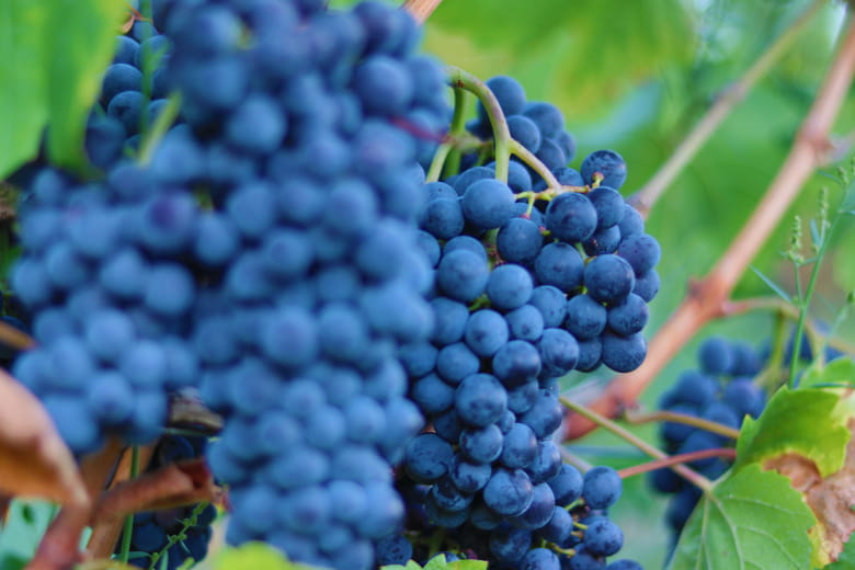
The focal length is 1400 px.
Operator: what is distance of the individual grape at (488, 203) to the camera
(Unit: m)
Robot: It's 0.396 metres away.
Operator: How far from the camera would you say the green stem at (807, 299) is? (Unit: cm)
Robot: Somewhere near 49.2 centimetres.
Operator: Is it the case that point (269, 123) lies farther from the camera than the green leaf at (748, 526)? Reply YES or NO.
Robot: NO
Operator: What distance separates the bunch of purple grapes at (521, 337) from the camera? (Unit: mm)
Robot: Looks like 391 millimetres.
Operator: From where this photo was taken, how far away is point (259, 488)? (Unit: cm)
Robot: Roughly 33.4 centimetres from the viewpoint.
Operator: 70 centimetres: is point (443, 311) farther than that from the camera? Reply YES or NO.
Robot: NO
